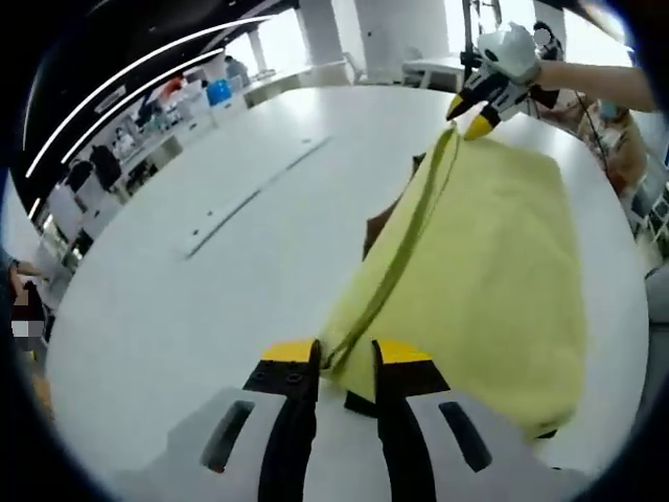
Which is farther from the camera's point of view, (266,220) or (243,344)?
(266,220)

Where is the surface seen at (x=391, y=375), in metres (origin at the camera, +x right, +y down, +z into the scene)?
(0.019, 0.053, 0.079)

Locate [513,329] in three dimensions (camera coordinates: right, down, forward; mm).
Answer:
(121, 59, 115)

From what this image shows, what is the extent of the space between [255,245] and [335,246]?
83 mm

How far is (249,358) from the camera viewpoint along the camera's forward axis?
0.457 ft

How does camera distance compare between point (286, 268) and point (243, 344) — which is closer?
point (243, 344)

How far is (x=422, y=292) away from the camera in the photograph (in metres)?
0.147

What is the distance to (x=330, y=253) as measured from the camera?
0.189m

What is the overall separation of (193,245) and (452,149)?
13.94 inches

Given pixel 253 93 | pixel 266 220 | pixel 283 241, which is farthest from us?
pixel 253 93

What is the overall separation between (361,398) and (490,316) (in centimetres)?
10.3

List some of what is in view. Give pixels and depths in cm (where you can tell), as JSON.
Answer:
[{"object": "white table", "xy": [178, 303], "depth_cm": 18.0}, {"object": "dark template", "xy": [378, 225]}, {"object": "yellow garment", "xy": [491, 282], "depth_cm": 13.9}]

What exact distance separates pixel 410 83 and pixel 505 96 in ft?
7.407

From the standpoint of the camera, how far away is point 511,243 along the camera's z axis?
0.156 m

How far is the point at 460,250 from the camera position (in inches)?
6.40

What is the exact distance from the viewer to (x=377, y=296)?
144mm

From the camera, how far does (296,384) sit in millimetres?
72

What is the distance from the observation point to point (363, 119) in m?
0.381
